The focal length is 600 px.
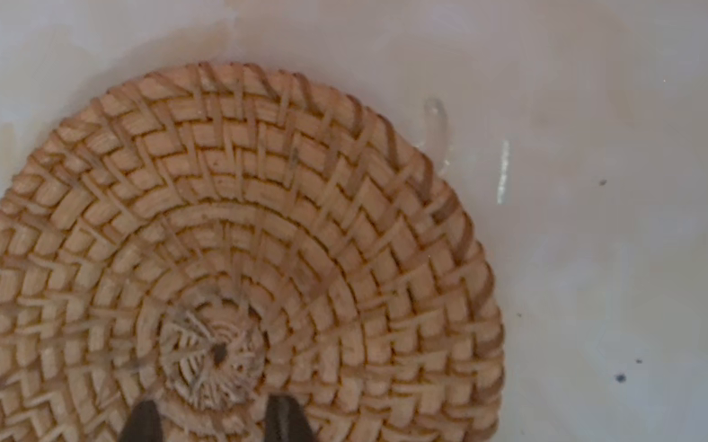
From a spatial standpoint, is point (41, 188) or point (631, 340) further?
point (631, 340)

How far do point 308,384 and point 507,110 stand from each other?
6.6 centimetres

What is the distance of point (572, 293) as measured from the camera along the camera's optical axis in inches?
5.53

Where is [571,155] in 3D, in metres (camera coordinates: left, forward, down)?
(-0.042, 0.136, -0.014)

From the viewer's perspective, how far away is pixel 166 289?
0.406ft

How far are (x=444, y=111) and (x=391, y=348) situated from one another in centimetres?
4.5

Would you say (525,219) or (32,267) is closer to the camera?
(32,267)

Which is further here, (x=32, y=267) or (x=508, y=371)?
(x=508, y=371)

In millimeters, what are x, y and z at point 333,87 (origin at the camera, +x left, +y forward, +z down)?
(4, 121, -25)

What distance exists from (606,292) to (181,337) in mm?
86

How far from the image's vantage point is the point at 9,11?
0.113m

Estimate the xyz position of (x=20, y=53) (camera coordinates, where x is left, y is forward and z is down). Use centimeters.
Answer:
(7.1, 11.5, -3.3)

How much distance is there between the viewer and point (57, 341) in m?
0.120

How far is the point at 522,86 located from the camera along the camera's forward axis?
13.2cm

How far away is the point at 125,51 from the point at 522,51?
0.270 feet

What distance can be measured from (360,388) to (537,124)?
6.1 cm

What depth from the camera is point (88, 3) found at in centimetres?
11.6

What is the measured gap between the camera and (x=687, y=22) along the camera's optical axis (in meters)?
0.135

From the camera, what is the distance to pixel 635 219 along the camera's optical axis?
5.49 inches

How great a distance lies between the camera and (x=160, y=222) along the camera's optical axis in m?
0.121
